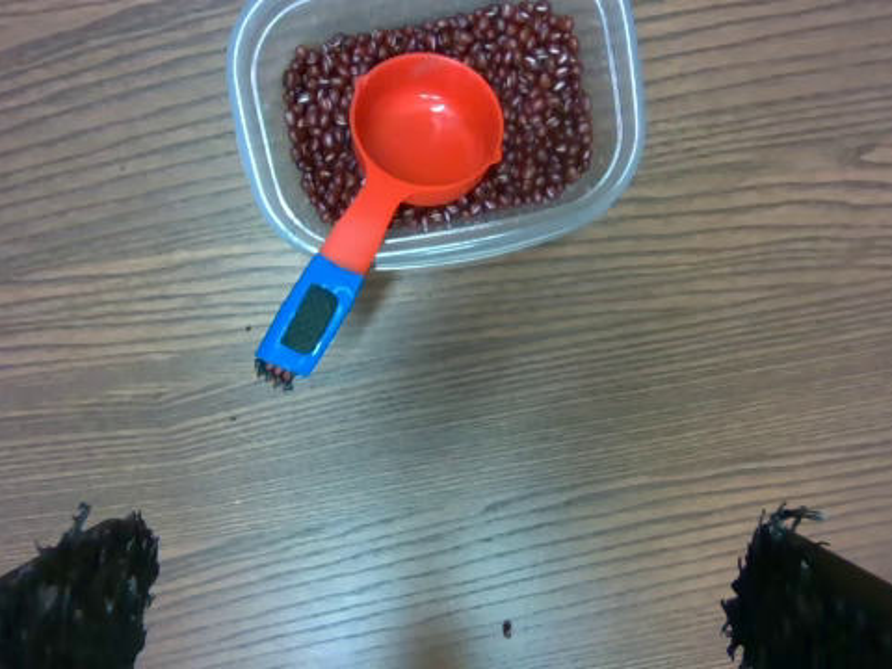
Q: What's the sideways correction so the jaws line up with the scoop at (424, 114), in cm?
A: Left by 1.5 centimeters.
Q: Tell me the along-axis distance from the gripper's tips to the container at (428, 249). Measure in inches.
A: 6.5 inches.
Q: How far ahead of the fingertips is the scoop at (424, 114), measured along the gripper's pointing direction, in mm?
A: 214 millimeters.
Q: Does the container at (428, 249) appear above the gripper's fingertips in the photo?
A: Yes.
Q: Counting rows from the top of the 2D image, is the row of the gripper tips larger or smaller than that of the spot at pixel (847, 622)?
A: Smaller.
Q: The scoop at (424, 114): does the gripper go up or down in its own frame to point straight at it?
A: Up.
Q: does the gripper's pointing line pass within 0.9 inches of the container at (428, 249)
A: Yes.
